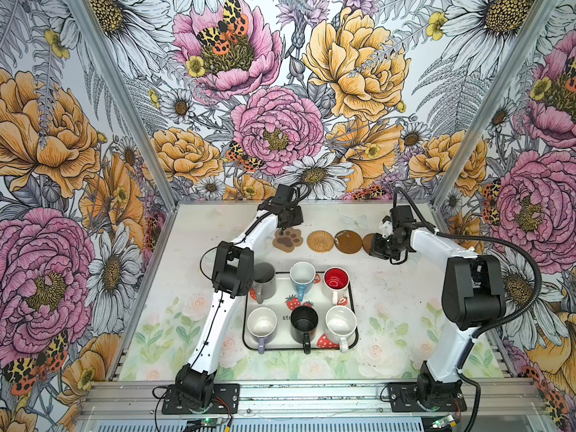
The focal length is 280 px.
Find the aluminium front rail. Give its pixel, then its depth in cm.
(112, 399), 77.0 cm
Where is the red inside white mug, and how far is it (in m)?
(336, 279), 0.957 m
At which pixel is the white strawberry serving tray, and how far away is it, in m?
(318, 296), 0.952 m
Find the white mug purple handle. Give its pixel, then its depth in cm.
(262, 322), 87.5 cm
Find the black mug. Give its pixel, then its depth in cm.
(304, 319), 87.8 cm
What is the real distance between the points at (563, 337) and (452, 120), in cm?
73.6
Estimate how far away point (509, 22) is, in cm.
78.0
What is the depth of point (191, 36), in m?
0.806
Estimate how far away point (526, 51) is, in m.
0.801
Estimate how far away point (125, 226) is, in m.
0.941
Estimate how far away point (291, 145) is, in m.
1.071
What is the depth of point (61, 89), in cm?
68.0
